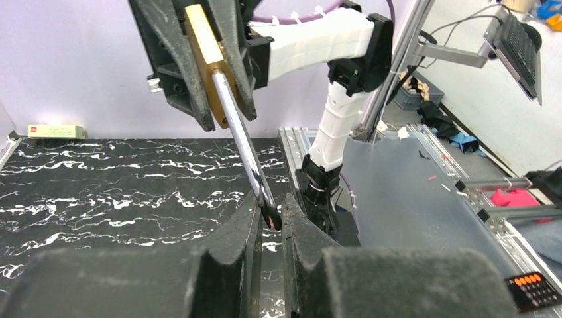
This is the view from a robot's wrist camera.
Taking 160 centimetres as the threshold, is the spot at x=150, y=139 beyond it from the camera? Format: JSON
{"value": false}
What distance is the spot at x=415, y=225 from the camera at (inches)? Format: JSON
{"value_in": 29.0}
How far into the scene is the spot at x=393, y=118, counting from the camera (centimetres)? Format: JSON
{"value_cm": 248.5}
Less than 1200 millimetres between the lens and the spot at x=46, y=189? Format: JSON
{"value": true}
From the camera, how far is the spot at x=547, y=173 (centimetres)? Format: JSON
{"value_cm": 88.1}
